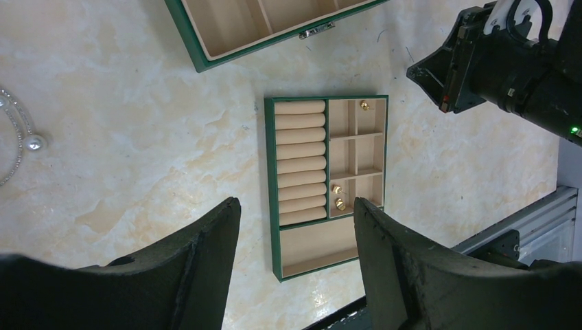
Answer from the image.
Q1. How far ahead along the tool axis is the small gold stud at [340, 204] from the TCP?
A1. 12.9 centimeters

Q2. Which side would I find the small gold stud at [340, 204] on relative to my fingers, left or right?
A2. right

